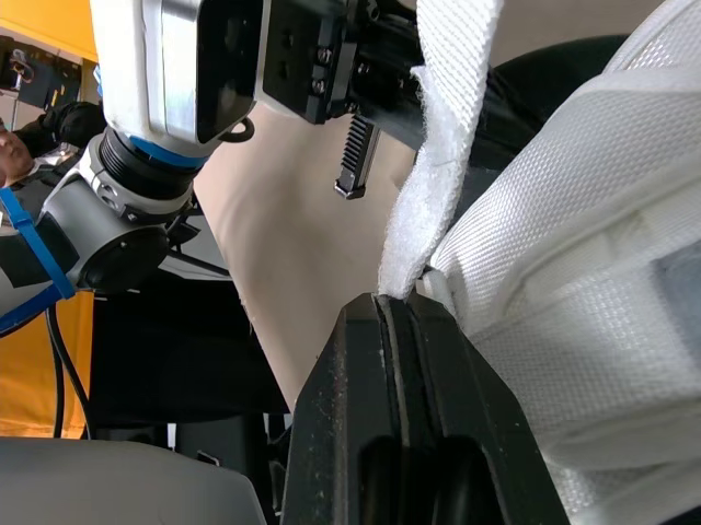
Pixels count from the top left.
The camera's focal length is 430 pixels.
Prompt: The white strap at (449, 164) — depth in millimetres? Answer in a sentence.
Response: In this image, the depth of the white strap at (449, 164) is roughly 77mm.

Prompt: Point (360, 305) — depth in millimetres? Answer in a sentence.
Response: The distance from the camera to point (360, 305) is 83mm.

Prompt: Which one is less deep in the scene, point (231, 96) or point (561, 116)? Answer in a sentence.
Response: From the camera's viewpoint, the closer of point (231, 96) and point (561, 116) is point (561, 116).

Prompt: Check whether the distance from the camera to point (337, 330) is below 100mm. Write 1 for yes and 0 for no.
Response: 1

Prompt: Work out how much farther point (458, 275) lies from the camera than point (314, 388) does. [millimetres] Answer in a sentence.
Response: Along the optical axis, point (458, 275) lies beyond point (314, 388) by 37mm.

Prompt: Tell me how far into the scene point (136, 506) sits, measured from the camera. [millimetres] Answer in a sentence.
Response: The distance between the lens and point (136, 506) is 222mm.

